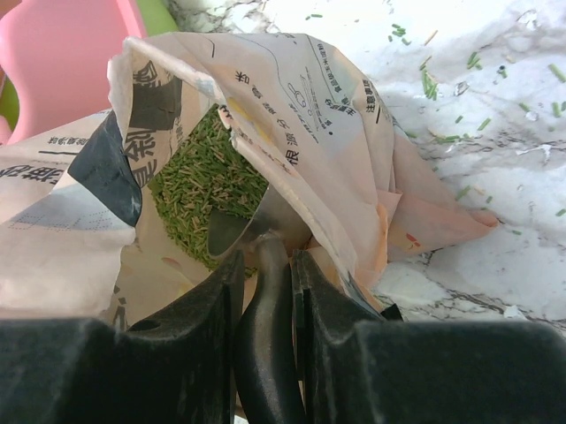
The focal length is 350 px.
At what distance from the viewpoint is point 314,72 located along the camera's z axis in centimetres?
16.9

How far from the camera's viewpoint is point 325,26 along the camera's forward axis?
26.3 cm

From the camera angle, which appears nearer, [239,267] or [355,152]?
[239,267]

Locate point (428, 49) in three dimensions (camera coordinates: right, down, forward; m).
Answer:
(0.091, -0.104, 0.219)

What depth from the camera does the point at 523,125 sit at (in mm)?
190

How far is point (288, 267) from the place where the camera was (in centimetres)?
14.0

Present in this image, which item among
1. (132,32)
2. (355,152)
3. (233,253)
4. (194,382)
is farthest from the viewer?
(132,32)

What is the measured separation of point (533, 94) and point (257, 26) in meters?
0.220

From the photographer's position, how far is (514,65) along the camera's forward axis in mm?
192

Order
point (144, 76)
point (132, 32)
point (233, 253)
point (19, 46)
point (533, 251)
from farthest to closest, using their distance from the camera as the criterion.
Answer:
point (132, 32)
point (19, 46)
point (533, 251)
point (233, 253)
point (144, 76)

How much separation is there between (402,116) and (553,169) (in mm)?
89

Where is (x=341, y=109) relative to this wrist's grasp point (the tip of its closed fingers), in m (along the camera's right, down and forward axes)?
(0.035, -0.070, 0.022)

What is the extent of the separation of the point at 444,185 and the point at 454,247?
39 millimetres

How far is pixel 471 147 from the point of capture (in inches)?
8.08

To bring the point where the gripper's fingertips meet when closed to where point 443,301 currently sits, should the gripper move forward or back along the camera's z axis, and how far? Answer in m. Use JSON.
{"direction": "forward", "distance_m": 0.066}

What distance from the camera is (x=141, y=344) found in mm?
43

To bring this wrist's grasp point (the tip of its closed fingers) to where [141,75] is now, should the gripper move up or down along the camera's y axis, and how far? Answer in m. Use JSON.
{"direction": "up", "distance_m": 0.061}

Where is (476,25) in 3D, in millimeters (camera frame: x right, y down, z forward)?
(113, -111, 203)

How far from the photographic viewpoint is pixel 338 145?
0.159m

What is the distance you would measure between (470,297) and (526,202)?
0.205 ft

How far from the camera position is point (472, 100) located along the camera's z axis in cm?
20.5

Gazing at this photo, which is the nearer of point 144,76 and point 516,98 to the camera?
point 144,76

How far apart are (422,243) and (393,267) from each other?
0.033 m

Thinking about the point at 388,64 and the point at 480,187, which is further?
the point at 388,64

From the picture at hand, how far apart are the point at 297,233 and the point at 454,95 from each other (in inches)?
5.35

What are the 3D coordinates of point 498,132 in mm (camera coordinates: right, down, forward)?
(122, -46, 197)

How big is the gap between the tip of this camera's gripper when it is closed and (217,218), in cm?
4.2
